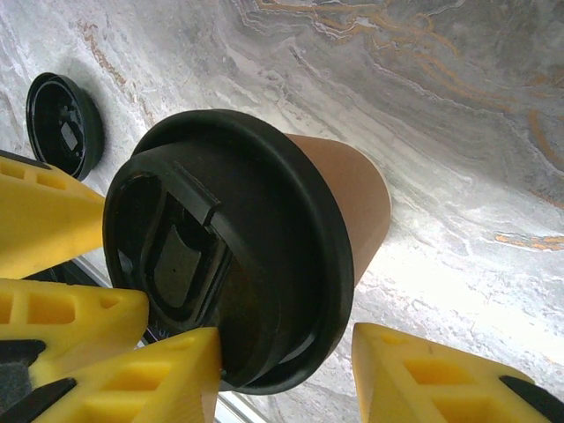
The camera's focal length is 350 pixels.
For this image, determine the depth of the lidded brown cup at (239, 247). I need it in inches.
The camera is 2.9 inches from the lidded brown cup at (239, 247).
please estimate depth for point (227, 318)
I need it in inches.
Its depth is about 3.5 inches.
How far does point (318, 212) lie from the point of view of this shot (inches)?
About 3.1 inches from the camera.
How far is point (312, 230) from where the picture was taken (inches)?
The depth is 3.2 inches.
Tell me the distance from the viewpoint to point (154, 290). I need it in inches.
I'd say 4.1 inches.
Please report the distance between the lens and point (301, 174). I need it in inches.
3.2 inches or so.
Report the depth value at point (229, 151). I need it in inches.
Somewhere near 3.4 inches.
